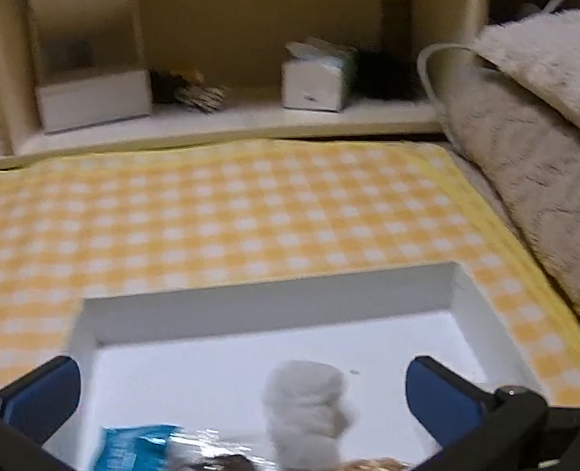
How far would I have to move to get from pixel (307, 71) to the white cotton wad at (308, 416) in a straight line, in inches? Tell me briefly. That's roughly 22.1 inches.
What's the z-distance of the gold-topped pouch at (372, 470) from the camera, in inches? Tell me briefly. I'd estimate 10.3 inches.
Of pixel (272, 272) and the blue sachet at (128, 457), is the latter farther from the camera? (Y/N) N
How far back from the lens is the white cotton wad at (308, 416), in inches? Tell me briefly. Depth: 11.8 inches.
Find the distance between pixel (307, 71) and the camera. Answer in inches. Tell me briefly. It's roughly 28.8 inches from the lens.
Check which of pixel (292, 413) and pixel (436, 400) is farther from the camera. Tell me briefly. I'd go with pixel (292, 413).
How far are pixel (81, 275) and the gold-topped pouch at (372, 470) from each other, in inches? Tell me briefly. Somewhere around 13.5 inches.
